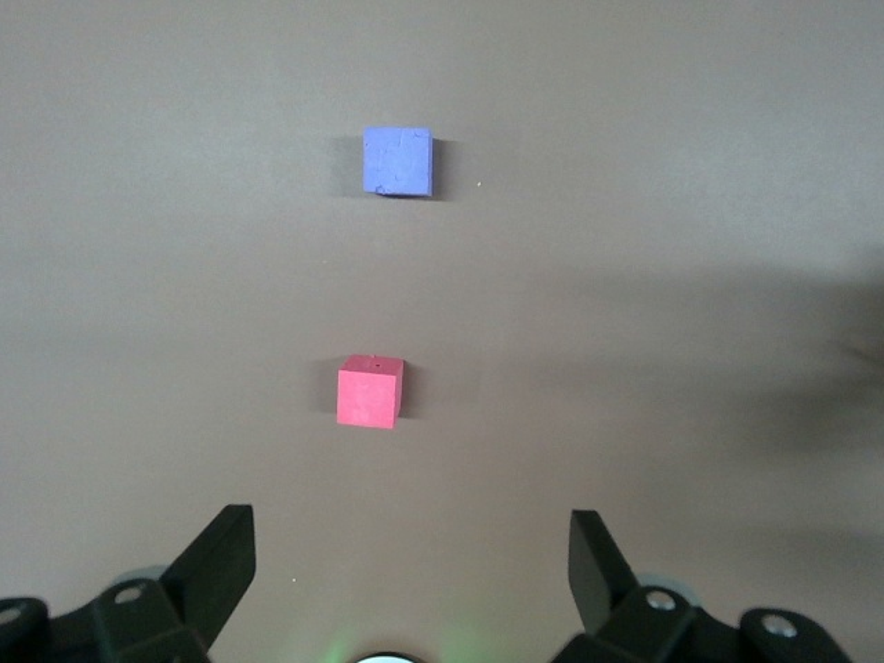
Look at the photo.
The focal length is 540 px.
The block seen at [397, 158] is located 41 cm from the end effector's fingertips.
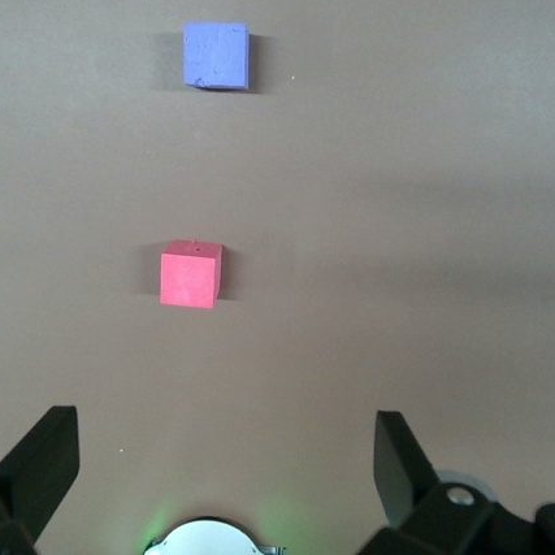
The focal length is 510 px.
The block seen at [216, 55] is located 42 cm from the end effector's fingertips.
